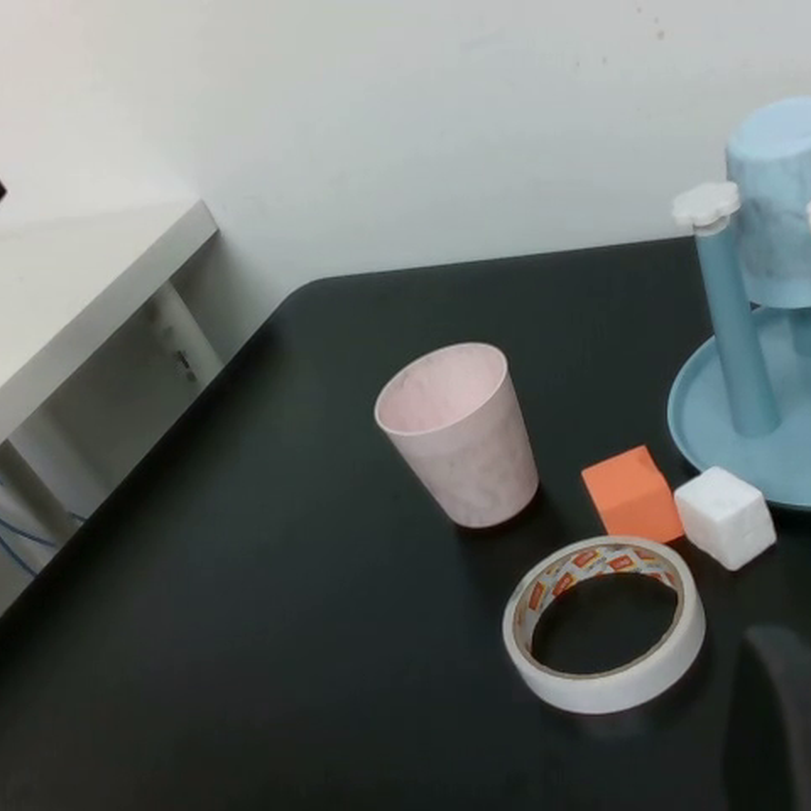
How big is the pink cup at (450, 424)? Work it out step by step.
Real size ≈ 9.6 cm
Edge pixels: (431, 353), (478, 525)
Size in the image = √((478 - 431)² + (525 - 353)²) = 178 px
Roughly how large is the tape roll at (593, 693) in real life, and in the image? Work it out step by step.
Real size ≈ 8.2 cm
Edge pixels: (518, 668), (691, 581)
Size in the image = √((691 - 518)² + (668 - 581)²) = 194 px
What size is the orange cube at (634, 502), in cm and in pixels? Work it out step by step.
Real size ≈ 4.3 cm
Edge pixels: (613, 457), (652, 540)
Size in the image = √((652 - 613)² + (540 - 457)²) = 92 px
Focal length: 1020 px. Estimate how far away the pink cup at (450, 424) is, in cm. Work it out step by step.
Depth = focal length · real size / size in the image = 1020 · 9.6 / 178 = 55.0 cm
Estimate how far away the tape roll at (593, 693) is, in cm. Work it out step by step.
Depth = focal length · real size / size in the image = 1020 · 8.2 / 194 = 43.1 cm
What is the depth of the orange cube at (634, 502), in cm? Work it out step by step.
Depth = focal length · real size / size in the image = 1020 · 4.3 / 92 = 47.7 cm
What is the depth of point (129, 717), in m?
0.557
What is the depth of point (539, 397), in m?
0.627
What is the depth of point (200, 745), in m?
0.517
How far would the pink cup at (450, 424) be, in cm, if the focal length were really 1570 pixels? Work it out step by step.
Depth = focal length · real size / size in the image = 1570 · 9.6 / 178 = 84.7 cm
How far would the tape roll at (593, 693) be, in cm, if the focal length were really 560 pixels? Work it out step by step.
Depth = focal length · real size / size in the image = 560 · 8.2 / 194 = 23.7 cm
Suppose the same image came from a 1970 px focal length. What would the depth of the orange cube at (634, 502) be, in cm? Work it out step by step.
Depth = focal length · real size / size in the image = 1970 · 4.3 / 92 = 92.1 cm
